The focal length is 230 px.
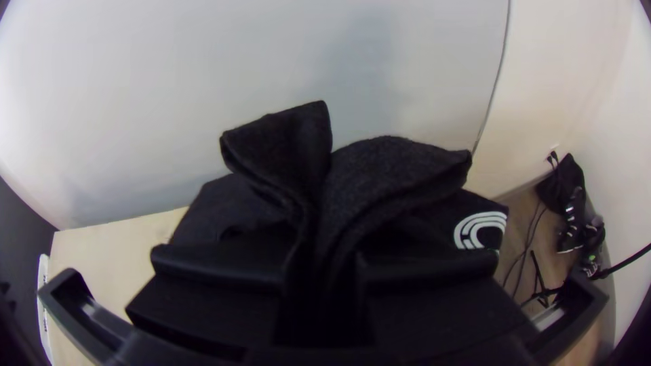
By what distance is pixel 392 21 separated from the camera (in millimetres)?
253

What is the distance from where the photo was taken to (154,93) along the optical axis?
0.884 feet

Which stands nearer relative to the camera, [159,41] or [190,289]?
[190,289]

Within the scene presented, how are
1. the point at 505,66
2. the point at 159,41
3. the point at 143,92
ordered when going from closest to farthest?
the point at 159,41 < the point at 143,92 < the point at 505,66

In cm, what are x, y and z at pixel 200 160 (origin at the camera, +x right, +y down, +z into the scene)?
(-23.6, 0.9, 39.3)

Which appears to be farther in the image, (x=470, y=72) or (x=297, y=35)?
(x=470, y=72)

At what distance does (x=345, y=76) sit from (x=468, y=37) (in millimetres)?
207

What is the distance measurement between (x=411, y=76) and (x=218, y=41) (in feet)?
0.907

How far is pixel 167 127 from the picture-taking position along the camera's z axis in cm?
32.2

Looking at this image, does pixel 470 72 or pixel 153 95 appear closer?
pixel 153 95

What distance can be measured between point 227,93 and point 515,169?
2.880 ft

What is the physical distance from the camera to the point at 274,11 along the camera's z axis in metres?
0.227

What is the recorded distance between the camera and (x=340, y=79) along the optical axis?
0.317 m

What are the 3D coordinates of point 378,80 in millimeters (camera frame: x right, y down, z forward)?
(78, -111, 326)

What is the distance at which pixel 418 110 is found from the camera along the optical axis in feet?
1.252

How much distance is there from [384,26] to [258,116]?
0.224 m

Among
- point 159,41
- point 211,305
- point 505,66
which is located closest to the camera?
point 211,305

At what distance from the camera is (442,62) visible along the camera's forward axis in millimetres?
307

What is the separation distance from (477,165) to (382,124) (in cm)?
36.5

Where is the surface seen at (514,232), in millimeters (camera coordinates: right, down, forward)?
(1083, 443, 958)

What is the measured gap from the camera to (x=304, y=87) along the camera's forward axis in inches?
12.54

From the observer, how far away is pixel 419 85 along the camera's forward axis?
339mm

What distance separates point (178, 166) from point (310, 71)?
31.8 cm
